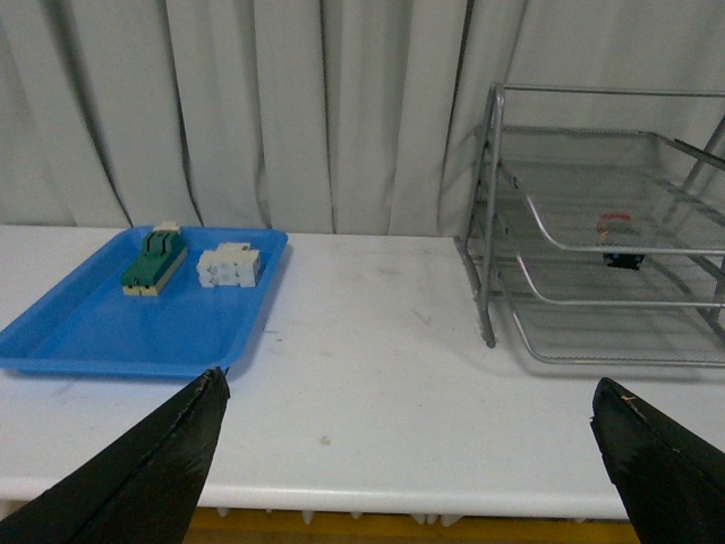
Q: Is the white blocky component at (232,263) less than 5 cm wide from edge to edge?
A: No.
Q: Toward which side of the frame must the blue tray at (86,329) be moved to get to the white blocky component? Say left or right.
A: Right.
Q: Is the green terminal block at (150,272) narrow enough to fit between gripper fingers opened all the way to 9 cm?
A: Yes.
